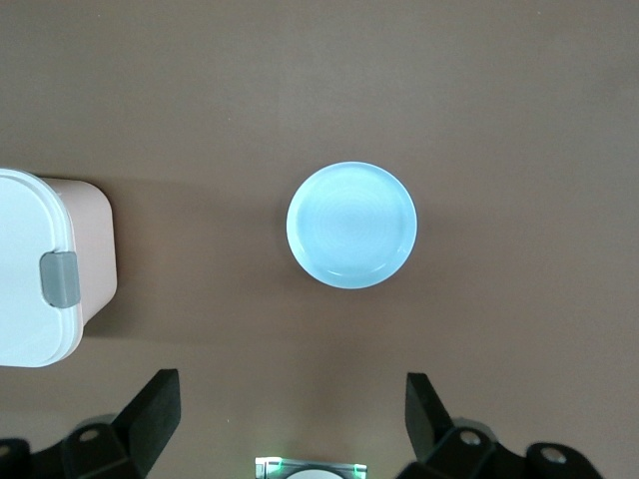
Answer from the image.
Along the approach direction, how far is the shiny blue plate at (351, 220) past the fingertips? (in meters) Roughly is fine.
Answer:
0.41
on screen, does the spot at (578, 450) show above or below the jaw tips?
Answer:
below
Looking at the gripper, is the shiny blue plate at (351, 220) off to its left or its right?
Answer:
right
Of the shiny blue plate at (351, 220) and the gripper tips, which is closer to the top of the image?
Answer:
the shiny blue plate at (351, 220)
